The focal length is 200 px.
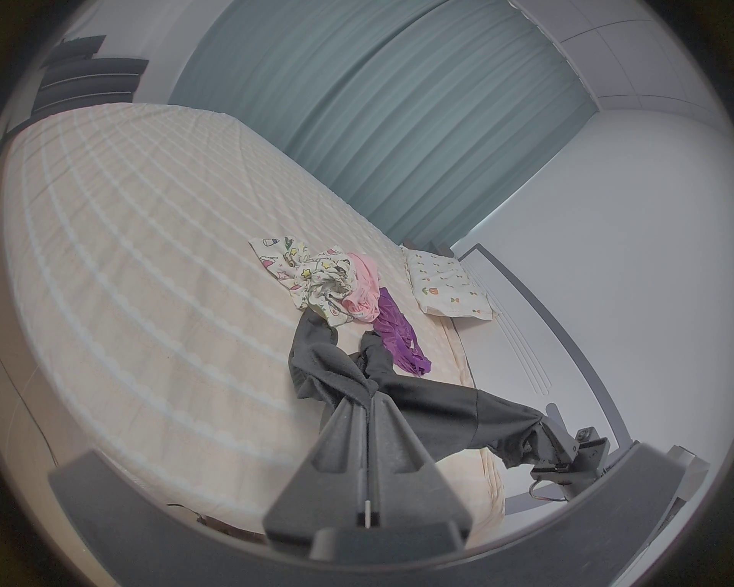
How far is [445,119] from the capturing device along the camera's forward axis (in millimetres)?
1141

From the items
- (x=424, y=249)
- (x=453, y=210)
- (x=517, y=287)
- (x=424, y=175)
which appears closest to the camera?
(x=517, y=287)

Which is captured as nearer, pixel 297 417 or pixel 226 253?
pixel 297 417

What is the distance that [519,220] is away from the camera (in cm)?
113.7

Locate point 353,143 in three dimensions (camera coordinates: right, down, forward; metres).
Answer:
(-0.099, -1.165, 1.321)

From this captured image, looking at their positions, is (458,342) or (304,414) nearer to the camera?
(304,414)

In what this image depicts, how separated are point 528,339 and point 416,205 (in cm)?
131.4

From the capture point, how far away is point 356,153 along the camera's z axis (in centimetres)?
136.3

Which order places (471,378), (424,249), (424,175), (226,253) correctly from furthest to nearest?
(424,249) → (424,175) → (471,378) → (226,253)

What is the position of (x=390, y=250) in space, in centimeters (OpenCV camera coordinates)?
(15.1, -26.4, 121.2)

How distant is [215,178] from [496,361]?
4.063 feet

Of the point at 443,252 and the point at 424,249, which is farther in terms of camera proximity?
the point at 424,249

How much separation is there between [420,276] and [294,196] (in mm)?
744

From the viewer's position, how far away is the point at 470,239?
5.026 feet

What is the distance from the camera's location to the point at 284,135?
49.98 inches

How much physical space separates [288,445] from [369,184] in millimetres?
1685

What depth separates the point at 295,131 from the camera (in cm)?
124.7

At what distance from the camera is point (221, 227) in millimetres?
390

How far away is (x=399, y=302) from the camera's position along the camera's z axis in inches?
31.18

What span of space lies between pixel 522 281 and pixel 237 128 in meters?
1.88

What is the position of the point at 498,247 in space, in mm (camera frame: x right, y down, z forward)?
(899, -313, 1180)

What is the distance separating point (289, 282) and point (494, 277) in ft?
3.63

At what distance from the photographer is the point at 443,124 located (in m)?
1.16
